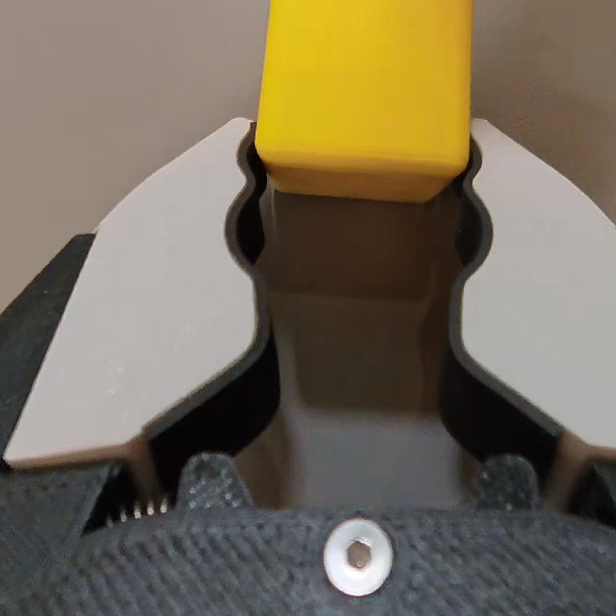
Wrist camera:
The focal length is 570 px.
Farther one, point (362,250) or point (137,494)? Reply in plain English.

Point (362,250) is deeper.

What distance is point (262,133) from the camera at? Reply in plain English.

10.6 cm.

What's the z-distance of point (505,223) from the camera? Reply in plain English.

It's 9.0 cm away.

How far off is point (362,208) from whoever took this picture? Reply in plain English.

I'd say 14.6 cm.

Distance of point (592,0) from camera < 11 cm?

no

Depth reading at point (170,190)? Reply in plain English.

10.2 cm from the camera.

